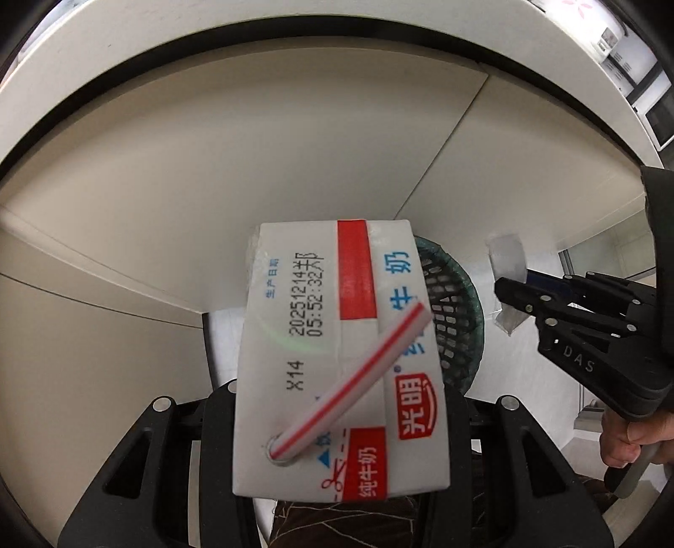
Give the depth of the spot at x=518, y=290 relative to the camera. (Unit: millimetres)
121 millimetres
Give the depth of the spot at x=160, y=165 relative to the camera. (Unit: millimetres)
152 millimetres
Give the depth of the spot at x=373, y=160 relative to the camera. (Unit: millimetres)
215 millimetres
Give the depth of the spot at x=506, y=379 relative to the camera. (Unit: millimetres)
635 millimetres
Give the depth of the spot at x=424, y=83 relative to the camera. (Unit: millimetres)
127 millimetres
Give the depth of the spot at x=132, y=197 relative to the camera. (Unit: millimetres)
173 millimetres
